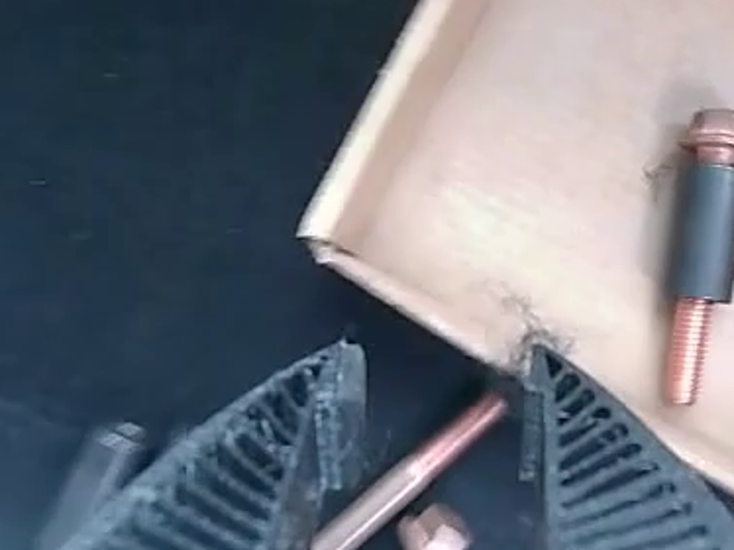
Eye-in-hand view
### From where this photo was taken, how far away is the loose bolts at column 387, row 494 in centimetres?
Approximately 24.2 cm.

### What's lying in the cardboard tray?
A copper bolt with a dark sleeve

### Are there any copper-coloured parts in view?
Yes, there are several copper-coloured metal parts.

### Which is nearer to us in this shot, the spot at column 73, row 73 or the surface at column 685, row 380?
The surface at column 685, row 380 is nearer.

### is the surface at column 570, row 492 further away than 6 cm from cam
Yes

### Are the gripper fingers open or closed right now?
The gripper fingers are open, with a gap between them.

